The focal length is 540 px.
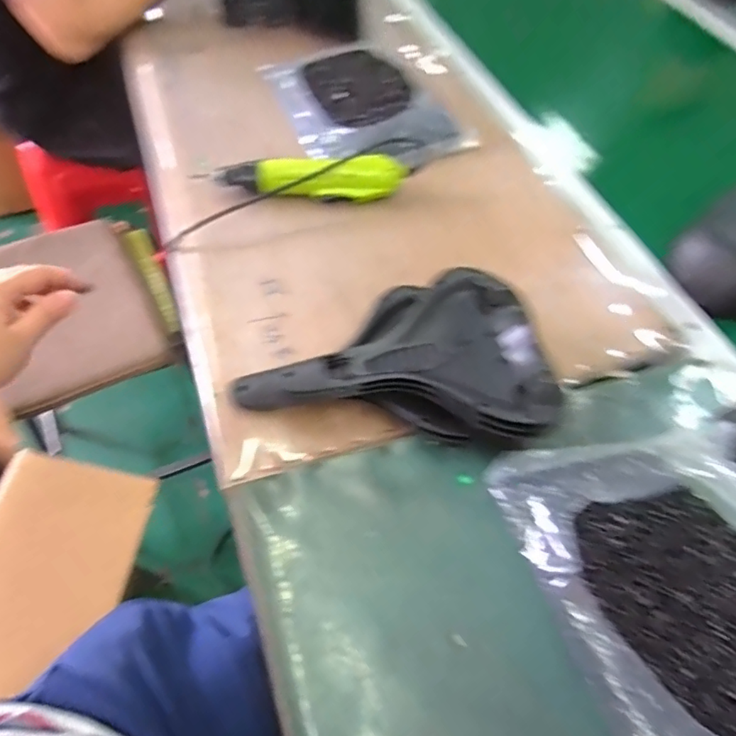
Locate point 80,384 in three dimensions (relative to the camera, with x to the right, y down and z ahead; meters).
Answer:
(-0.408, 0.024, 0.744)

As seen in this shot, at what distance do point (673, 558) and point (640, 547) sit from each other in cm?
2.6

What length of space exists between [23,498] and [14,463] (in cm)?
5.5

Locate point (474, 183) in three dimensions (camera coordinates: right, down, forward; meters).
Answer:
(0.137, -0.238, 0.727)

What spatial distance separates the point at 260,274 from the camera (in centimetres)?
63.1

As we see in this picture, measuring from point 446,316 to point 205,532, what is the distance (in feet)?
2.894

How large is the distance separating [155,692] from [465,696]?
0.245m

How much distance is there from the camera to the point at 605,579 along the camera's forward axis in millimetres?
423

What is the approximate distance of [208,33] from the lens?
3.354 feet

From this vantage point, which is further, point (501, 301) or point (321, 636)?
point (501, 301)

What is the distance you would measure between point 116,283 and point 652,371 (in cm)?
77.5

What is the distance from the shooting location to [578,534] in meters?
0.439

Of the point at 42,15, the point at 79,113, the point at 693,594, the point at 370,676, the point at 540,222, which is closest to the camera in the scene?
the point at 370,676

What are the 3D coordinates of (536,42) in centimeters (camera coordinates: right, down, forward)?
(62.7, -121.1, 214.1)

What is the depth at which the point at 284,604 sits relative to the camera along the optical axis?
16.26 inches

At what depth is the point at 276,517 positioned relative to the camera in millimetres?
455

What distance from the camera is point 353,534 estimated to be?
0.453 metres

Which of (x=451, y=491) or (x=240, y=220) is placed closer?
(x=451, y=491)

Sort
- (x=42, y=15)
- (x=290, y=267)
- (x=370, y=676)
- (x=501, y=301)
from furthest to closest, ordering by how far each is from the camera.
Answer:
1. (x=42, y=15)
2. (x=290, y=267)
3. (x=501, y=301)
4. (x=370, y=676)

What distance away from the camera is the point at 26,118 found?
109.6cm

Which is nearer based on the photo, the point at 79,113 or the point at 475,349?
the point at 475,349

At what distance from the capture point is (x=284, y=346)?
1.884 ft

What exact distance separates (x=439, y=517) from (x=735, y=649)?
9.20 inches
